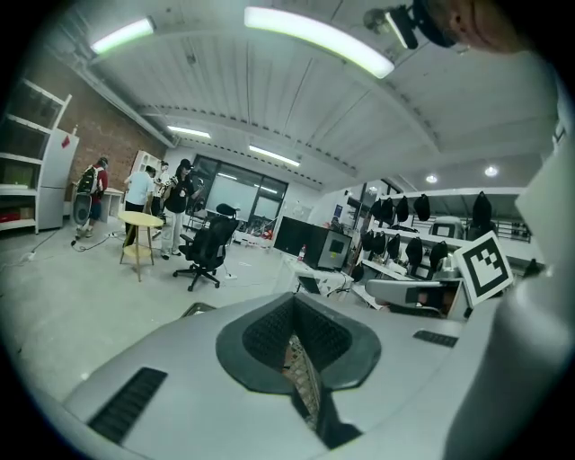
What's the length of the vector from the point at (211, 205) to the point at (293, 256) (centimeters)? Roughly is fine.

About 385 cm.

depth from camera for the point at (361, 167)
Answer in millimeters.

About 2760 mm.

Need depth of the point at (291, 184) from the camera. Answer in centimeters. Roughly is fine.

About 460 cm.

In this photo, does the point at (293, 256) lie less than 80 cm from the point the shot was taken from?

No.

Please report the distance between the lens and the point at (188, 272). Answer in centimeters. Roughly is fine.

About 161 cm.

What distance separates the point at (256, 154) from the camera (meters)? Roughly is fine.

About 3.88 m.

